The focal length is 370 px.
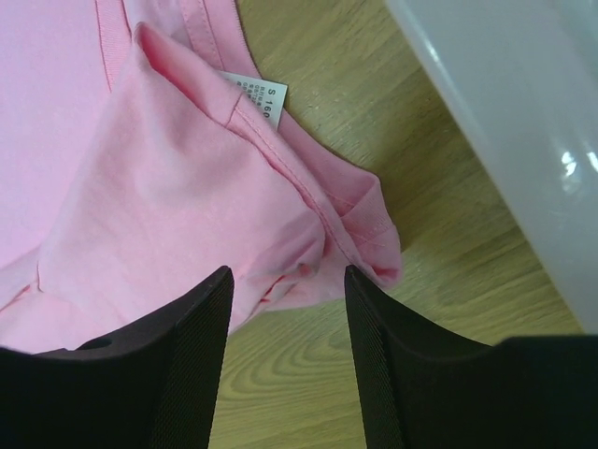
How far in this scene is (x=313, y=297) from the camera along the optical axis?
0.587 feet

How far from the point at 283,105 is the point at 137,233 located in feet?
0.357

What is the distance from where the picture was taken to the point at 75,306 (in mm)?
252

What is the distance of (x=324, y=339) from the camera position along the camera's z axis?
0.201 meters

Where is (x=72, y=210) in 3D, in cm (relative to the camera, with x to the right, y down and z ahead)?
(-12.4, -0.8, 19.6)

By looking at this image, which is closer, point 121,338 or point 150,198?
point 121,338

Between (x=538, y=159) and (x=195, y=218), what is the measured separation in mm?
152

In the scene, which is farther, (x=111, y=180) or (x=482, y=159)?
(x=111, y=180)

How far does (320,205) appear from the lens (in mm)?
158

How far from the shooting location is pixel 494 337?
167mm

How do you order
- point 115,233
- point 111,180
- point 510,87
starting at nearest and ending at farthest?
point 510,87 < point 111,180 < point 115,233

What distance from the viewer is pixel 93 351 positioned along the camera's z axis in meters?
0.069

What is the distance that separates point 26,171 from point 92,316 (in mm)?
105

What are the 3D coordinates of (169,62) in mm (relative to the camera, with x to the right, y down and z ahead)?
(-54, -67, 148)

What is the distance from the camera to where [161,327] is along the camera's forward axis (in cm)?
8.6

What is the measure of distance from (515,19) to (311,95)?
0.077 meters

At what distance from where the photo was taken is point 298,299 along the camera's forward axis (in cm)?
18.1

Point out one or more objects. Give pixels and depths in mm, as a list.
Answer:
- white size label [256, 98]: 159 mm
